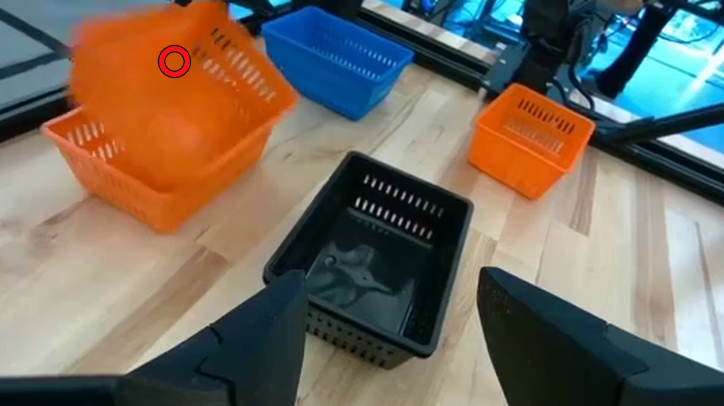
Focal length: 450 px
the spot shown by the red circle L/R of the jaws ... left
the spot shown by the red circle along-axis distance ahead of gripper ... 0.247 m
